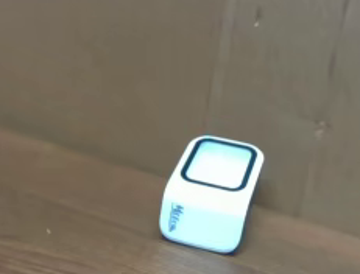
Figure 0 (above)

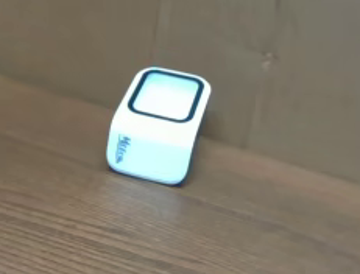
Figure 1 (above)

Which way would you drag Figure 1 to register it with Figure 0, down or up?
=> Down.
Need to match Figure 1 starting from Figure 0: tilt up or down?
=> Down.
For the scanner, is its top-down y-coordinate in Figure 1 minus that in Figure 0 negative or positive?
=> Negative.
